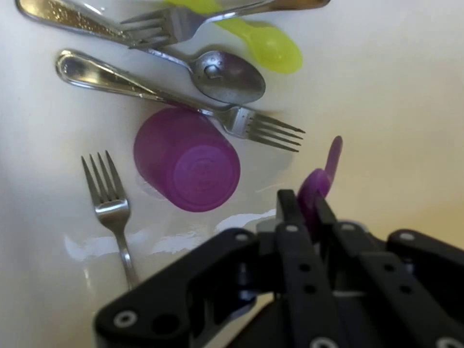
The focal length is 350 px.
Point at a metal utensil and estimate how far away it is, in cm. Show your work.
Position in the image: (110, 203)
Opposite edges: (102, 224), (129, 217)
Apparent size = √((129 − 102)² + (224 − 217)²) = 28 px
Actual size ≈ 2.3 cm
Distance = focal length × actual size ÷ apparent size = 350 × 2.3 ÷ 28 = 28.7 cm
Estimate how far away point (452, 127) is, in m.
0.424
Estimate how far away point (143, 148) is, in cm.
28.2
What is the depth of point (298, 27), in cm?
32.7
